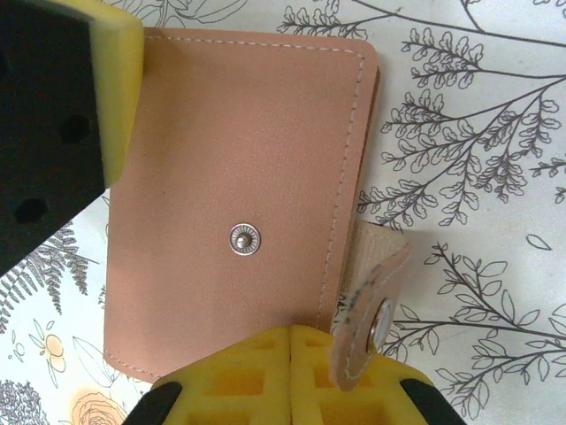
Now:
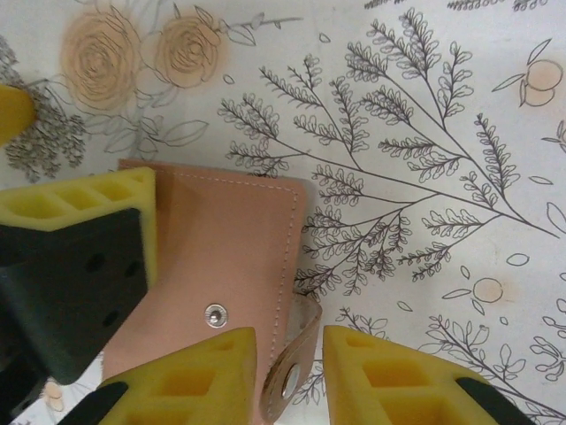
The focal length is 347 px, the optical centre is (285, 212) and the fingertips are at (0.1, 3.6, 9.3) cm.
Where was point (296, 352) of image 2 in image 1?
[387, 280]
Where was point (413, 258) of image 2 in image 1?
[559, 165]
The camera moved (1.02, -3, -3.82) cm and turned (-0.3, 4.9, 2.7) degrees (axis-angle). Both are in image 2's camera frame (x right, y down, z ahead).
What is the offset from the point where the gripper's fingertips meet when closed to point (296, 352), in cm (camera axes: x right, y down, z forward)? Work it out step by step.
Match in image 1: (387, 280)
Lens distortion: small
With the camera's turn undone = (387, 280) rotated by (0.3, -4.9, -2.7) degrees = (358, 273)
Shift in y = 273 - 352 = -79 px
Pixels from centre = 273 - 212 = 61 px
Depth = (focal length · move down - pixels from centre · move ahead) / shift = (347 · (-3) - 61 · (-3.82)) / (-79) = (-1041 - (-233.02)) / (-79) = -807.98 / (-79) = 10.2 cm
Right of the camera = (x - centre x) · depth / focal length = (296 - 285) · 10.2 / 347 = 0.3 cm
Down from the camera = (y - centre y) · depth / focal length = (352 - 212) · 10.2 / 347 = 4.1 cm
From the fingertips = (right, down, depth) - fingertips = (0.3, 4.1, 10.2) - (0.1, 3.6, 9.3) = (0.2, 0.5, 0.9) cm
If I closed now, would that point be between the fingertips? maybe
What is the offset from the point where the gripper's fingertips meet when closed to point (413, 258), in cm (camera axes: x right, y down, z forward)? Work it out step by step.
Match in image 1: (559, 165)
Lens distortion: small
With the camera's turn undone = (559, 165) rotated by (0.3, -4.9, -2.7) degrees = (512, 155)
Shift in y = 155 - 258 = -103 px
Pixels from centre = 155 - 212 = -57 px
Depth = (focal length · move down - pixels from centre · move ahead) / shift = (347 · (-3) - (-57) · (-3.82)) / (-103) = (-1041 - 217.74) / (-103) = -1258.74 / (-103) = 12.2 cm
Right of the camera = (x - centre x) · depth / focal length = (413 - 285) · 12.2 / 347 = 4.5 cm
Down from the camera = (y - centre y) · depth / focal length = (258 - 212) · 12.2 / 347 = 1.6 cm
From the fingertips = (right, down, depth) - fingertips = (4.5, 1.6, 12.2) - (0.1, 3.6, 9.3) = (4.4, -2.0, 2.9) cm
If I closed now, would that point be between the fingertips? no
